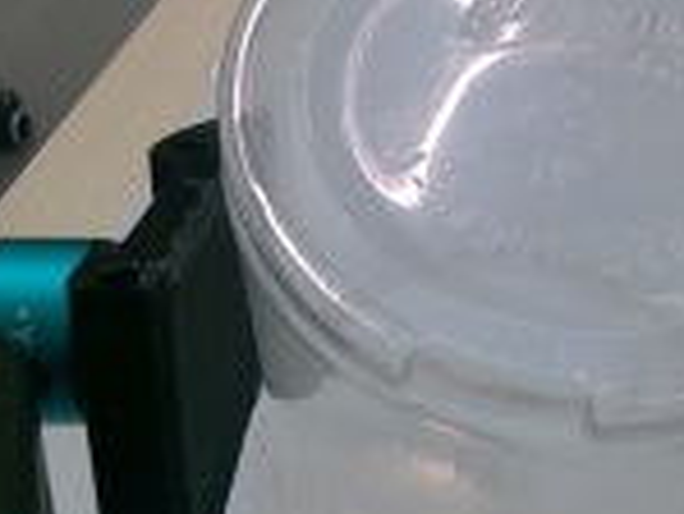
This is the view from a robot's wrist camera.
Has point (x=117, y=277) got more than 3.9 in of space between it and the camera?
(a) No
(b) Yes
a
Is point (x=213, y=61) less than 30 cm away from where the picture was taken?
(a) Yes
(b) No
b
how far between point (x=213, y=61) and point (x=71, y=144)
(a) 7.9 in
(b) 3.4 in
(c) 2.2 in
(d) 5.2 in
b
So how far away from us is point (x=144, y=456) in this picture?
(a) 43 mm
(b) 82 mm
b
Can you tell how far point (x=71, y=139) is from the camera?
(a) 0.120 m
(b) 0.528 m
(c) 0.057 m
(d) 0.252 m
b
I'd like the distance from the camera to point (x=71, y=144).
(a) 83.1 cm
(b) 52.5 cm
b
